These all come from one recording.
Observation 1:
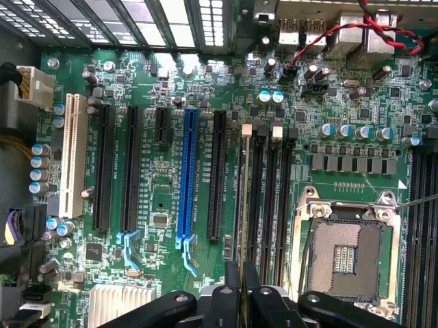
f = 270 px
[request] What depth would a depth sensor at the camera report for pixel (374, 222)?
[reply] 19.2 cm.
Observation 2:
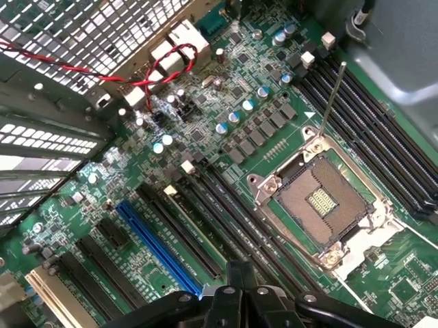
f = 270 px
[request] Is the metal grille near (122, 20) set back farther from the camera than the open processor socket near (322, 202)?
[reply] No.
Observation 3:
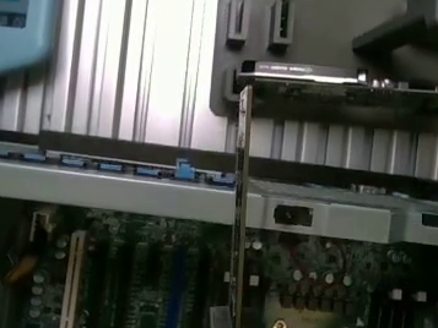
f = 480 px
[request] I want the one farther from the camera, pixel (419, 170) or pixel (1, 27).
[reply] Pixel (419, 170).
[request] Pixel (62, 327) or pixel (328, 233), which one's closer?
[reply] Pixel (328, 233).
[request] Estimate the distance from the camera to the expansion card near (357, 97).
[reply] 36.1 cm.
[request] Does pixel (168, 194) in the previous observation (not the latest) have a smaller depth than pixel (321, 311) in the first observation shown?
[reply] No.
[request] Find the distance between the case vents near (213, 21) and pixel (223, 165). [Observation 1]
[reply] 9.2 cm.
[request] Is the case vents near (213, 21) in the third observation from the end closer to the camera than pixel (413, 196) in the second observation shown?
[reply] Yes.
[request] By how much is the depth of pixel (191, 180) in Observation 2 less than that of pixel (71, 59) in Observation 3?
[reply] 19.2 cm.
